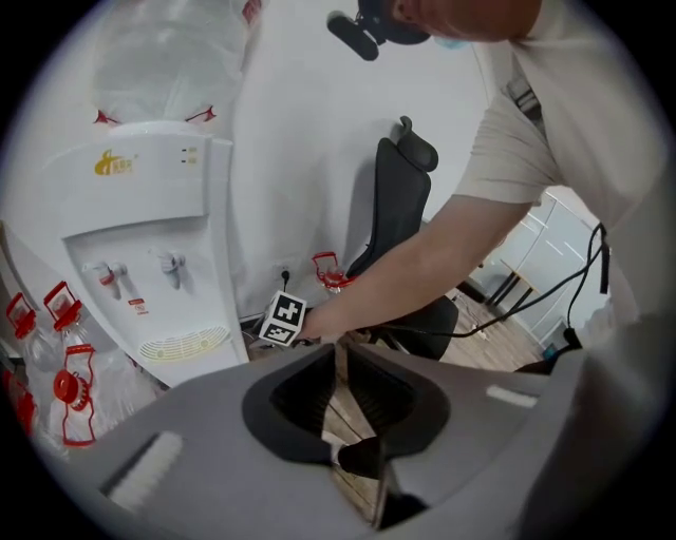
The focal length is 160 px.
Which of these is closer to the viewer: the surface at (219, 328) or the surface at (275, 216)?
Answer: The surface at (219, 328) is closer.
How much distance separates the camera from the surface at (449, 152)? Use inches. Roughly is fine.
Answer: About 33 in from the camera.
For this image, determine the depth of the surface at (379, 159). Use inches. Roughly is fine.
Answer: Maybe 19 in.
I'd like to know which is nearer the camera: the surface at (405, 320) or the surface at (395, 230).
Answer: The surface at (405, 320) is closest.
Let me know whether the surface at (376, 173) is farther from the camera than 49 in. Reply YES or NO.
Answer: NO
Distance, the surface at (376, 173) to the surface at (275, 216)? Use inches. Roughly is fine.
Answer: That's roughly 15 in.
